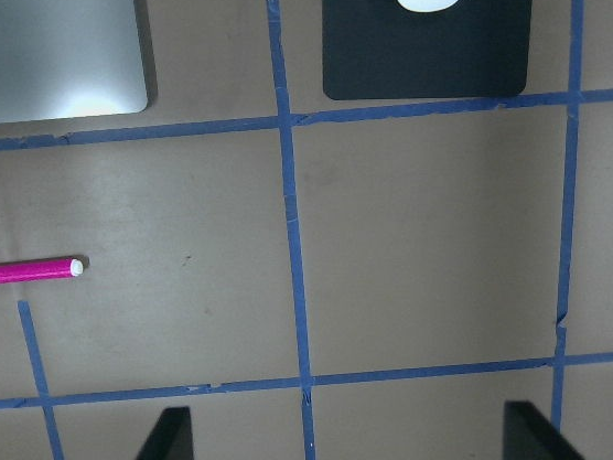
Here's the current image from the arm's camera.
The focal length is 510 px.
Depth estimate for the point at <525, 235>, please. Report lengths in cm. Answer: 44.7 cm
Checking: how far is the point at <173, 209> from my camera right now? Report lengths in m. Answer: 0.439 m
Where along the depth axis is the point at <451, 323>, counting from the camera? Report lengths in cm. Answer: 46.8 cm
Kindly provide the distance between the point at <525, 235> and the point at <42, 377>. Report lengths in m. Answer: 0.461 m
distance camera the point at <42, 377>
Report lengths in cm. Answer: 47.9 cm
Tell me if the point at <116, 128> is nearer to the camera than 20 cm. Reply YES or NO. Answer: NO
